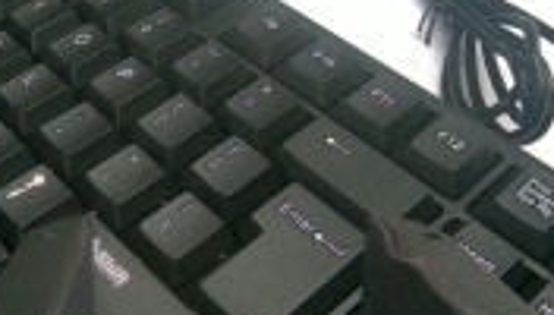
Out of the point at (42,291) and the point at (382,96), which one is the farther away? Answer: point at (382,96)
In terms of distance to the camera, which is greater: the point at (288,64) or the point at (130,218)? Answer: point at (288,64)
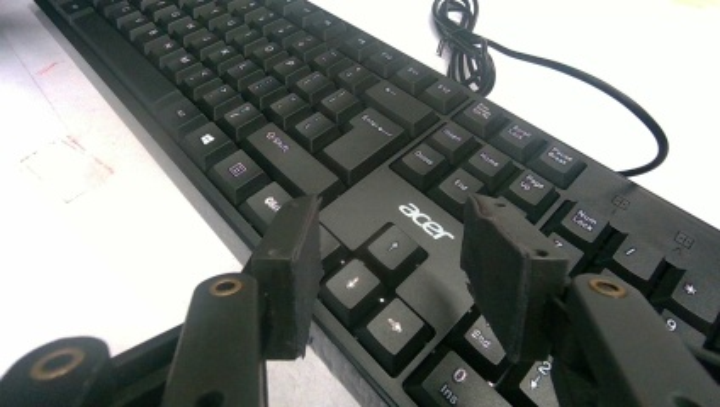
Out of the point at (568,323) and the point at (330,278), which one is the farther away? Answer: point at (330,278)
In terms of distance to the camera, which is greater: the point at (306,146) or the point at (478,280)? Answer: point at (306,146)
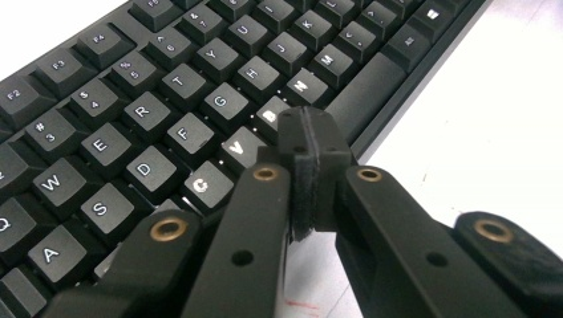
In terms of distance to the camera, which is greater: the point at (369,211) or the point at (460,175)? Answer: point at (460,175)
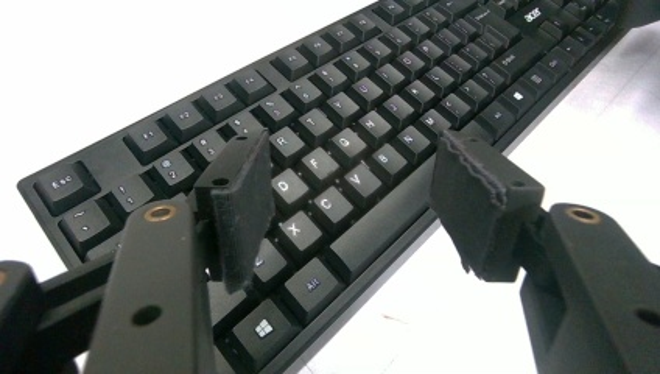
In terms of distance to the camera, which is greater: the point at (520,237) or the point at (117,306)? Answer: point at (520,237)
